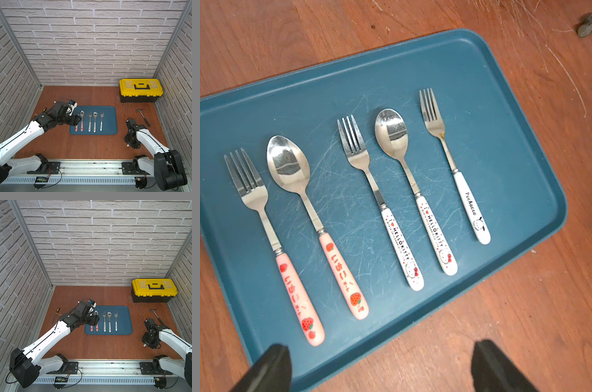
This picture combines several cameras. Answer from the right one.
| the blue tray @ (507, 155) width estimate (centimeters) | 28 |
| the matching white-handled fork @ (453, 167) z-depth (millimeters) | 318 |
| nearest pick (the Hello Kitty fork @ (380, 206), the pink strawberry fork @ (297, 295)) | pink strawberry fork |
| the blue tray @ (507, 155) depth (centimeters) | 35 |
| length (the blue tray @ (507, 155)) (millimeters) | 388 |
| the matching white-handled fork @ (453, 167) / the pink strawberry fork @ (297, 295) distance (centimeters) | 21 |
